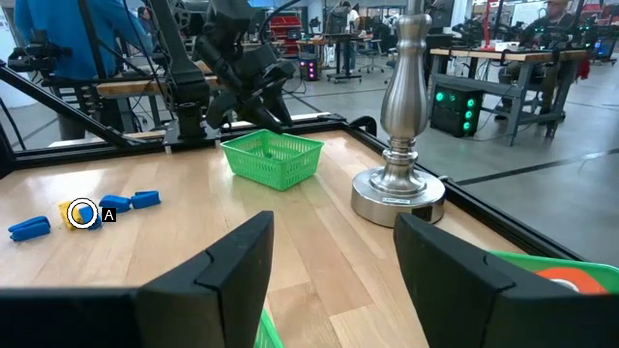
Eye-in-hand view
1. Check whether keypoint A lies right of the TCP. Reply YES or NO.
NO.
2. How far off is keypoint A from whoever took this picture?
41.9 centimetres.
